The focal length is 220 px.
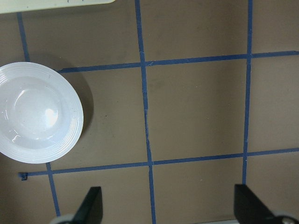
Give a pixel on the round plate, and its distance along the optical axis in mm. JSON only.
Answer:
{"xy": [38, 119], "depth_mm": 487}

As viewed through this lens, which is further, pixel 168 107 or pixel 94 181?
pixel 94 181

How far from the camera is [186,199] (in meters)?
0.56

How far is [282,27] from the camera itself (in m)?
0.47

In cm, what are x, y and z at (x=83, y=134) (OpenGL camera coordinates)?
(-15.6, -5.3, -50.9)

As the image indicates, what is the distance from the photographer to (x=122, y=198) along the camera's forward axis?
1.816ft

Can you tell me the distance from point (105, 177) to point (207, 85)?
13.06 inches

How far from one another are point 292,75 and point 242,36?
15.2 cm

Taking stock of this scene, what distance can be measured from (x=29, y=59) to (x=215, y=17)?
0.41 metres

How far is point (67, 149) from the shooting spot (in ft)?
1.58

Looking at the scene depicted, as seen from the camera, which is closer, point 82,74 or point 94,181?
point 82,74

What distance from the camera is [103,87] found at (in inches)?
19.10

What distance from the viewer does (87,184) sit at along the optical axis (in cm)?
53.9

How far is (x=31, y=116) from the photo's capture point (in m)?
0.48

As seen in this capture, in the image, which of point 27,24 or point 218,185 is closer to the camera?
point 27,24

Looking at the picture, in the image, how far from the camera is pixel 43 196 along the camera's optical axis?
542 millimetres

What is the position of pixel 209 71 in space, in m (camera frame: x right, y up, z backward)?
(0.134, 0.091, -0.488)

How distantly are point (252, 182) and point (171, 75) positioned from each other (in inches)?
13.70
